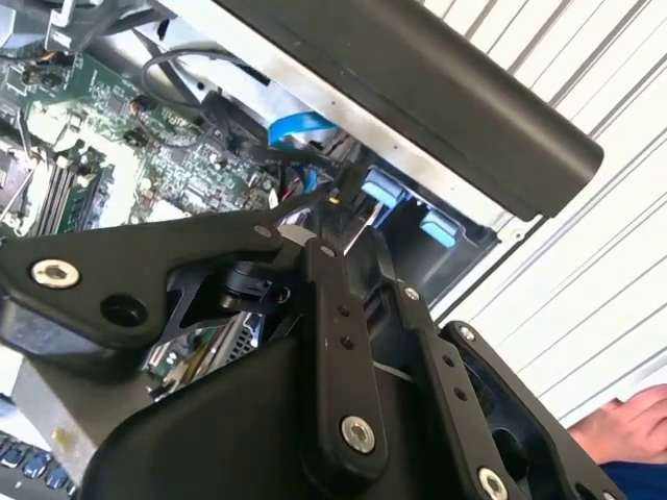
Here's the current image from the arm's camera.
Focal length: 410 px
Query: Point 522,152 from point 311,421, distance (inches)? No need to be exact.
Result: 5
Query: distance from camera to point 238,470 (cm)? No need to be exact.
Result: 6
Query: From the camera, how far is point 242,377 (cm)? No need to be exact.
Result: 7
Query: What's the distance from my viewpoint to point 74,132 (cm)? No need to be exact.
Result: 33
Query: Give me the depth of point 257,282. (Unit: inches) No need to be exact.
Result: 4
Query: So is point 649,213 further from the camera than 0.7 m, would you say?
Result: no
